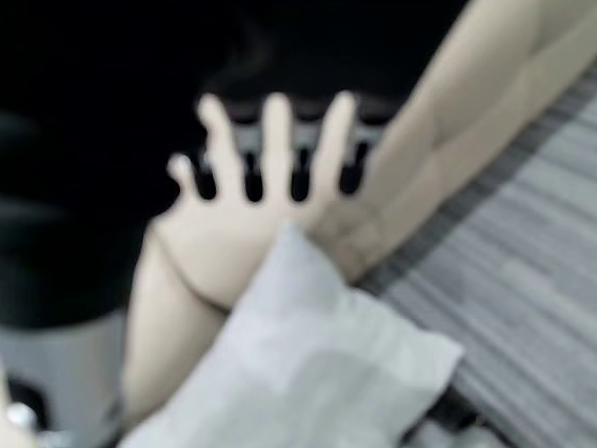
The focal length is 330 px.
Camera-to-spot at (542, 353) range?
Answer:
53.7 cm
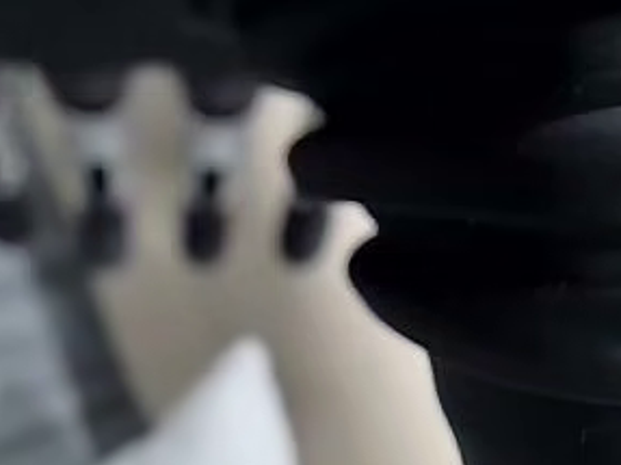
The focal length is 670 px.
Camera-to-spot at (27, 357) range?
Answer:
60.3 cm
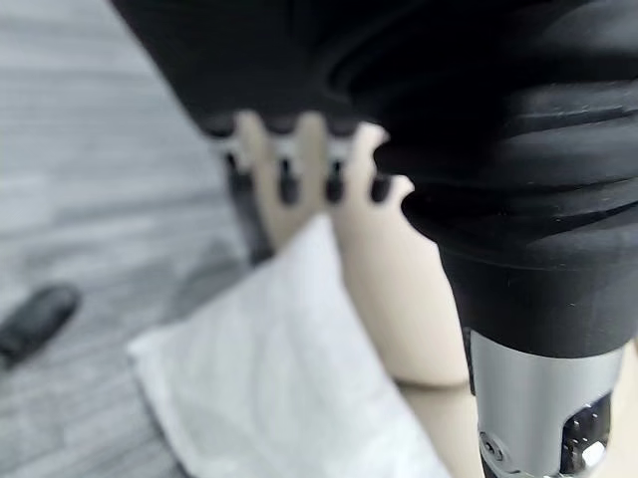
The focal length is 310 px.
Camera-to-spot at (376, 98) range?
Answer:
6.8 cm
